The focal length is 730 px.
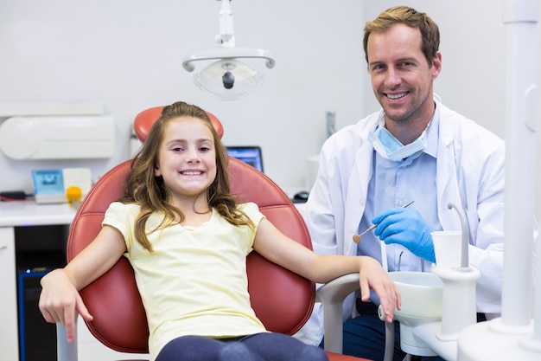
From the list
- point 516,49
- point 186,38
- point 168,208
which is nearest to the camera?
point 516,49

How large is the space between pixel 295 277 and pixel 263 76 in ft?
2.08

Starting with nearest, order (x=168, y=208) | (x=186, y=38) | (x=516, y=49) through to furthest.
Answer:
(x=516, y=49) → (x=168, y=208) → (x=186, y=38)

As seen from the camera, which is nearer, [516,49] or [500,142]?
[516,49]

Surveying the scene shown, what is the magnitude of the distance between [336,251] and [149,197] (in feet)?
1.90

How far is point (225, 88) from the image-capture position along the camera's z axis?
2004mm

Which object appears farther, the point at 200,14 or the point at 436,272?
the point at 200,14

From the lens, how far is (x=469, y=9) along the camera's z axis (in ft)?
8.21

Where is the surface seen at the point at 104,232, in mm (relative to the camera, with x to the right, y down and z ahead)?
(-363, 113, 1586)

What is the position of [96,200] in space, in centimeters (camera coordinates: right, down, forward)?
(-40, 5, 167)

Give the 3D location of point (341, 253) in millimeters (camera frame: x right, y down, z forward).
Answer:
(197, 201, 2010)

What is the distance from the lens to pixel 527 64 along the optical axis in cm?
109

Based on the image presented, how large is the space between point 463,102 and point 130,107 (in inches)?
51.4

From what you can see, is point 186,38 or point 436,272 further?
point 186,38

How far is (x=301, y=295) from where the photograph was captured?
169 cm

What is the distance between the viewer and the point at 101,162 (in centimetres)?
294

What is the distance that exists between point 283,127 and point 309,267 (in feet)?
5.10

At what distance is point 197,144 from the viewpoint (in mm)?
1721

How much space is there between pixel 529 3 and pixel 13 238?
1.87 meters

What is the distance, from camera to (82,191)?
9.09 ft

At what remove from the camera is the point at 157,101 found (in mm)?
2984

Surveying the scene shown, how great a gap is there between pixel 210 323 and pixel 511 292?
0.63 metres

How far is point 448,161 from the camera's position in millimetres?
1859
